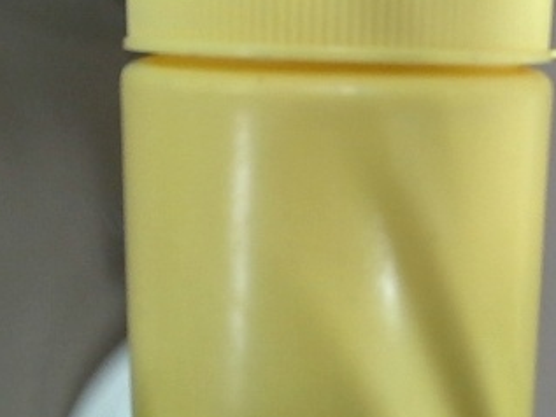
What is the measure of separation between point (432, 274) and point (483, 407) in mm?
20

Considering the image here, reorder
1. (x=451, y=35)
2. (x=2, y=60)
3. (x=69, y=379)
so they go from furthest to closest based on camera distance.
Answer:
(x=69, y=379) → (x=2, y=60) → (x=451, y=35)

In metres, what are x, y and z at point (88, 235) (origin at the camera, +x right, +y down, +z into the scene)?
(-0.076, 0.010, 0.299)

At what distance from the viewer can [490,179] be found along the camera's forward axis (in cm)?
7.3

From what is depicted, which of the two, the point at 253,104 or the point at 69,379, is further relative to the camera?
the point at 69,379

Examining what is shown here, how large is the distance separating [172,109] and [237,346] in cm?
2.7

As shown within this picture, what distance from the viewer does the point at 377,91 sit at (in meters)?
0.07

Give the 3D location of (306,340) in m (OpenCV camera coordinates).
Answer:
(0.003, 0.014, 0.075)

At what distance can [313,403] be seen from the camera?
0.251 ft

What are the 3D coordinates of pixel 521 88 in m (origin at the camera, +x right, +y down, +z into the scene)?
(0.028, -0.014, 0.074)

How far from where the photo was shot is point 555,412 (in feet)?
1.08

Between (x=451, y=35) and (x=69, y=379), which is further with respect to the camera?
(x=69, y=379)

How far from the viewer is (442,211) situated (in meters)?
0.07

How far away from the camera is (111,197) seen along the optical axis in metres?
0.29

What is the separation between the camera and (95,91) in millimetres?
284

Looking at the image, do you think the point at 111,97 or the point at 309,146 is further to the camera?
the point at 111,97

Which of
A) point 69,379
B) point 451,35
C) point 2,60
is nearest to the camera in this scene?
point 451,35

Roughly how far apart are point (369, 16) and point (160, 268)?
38 mm

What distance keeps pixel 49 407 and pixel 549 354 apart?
0.742 ft

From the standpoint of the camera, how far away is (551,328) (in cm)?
31.7

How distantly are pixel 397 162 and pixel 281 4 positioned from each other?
20 millimetres

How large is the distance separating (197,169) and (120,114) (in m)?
0.22

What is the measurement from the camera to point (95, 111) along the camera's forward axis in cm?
28.6
